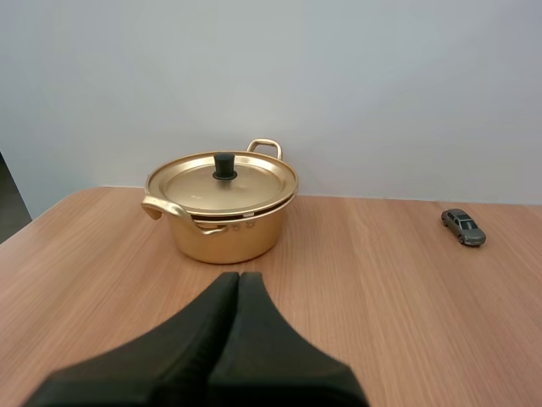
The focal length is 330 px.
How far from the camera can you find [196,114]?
1.510 feet

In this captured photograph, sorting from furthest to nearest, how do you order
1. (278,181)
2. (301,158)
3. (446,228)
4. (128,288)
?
(301,158), (446,228), (278,181), (128,288)

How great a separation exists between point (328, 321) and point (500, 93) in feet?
1.19

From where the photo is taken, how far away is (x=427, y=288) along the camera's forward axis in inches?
12.93

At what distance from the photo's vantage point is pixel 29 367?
0.813ft

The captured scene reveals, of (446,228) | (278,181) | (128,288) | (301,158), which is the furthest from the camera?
(301,158)

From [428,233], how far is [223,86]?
326 millimetres

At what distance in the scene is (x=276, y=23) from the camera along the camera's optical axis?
0.40 meters

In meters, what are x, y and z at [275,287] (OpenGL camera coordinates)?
(-0.001, -0.085, -0.328)

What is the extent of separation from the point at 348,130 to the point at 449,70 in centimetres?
14.1

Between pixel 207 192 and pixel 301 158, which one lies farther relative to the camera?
pixel 301 158

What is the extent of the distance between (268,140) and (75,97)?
0.921ft

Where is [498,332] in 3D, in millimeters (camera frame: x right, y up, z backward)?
(191, -112, -281)

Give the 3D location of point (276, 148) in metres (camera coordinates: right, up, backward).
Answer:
(-0.001, 0.078, -0.476)

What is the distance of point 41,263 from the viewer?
0.36m

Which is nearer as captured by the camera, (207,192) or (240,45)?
(207,192)

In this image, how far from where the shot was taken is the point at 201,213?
30.9 cm

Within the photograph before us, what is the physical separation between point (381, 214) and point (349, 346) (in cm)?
22.9

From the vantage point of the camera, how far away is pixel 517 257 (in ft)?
1.22

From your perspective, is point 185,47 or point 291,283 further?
point 185,47

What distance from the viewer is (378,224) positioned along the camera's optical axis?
435 millimetres

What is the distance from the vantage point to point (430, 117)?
0.44 m

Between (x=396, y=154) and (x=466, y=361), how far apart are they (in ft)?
0.93
